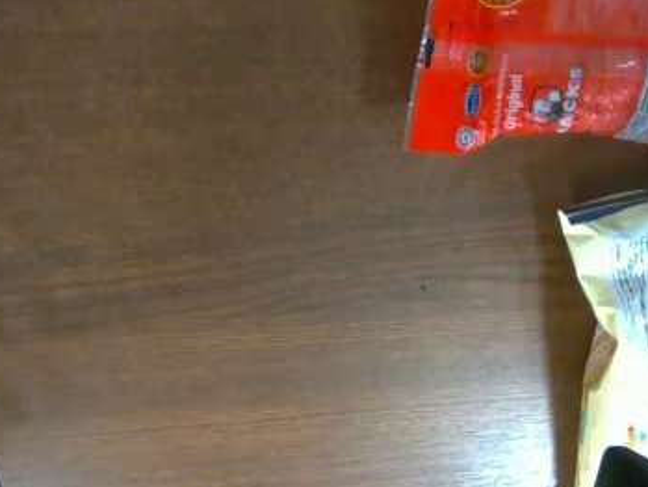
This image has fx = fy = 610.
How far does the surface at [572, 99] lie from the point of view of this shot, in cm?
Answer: about 28.4 cm
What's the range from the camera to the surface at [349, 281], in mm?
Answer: about 325 mm
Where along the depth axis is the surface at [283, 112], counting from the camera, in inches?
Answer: about 12.0 in
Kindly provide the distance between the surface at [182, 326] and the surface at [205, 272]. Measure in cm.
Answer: about 3.2 cm
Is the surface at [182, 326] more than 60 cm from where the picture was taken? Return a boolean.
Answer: false
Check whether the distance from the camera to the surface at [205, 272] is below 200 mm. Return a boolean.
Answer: false
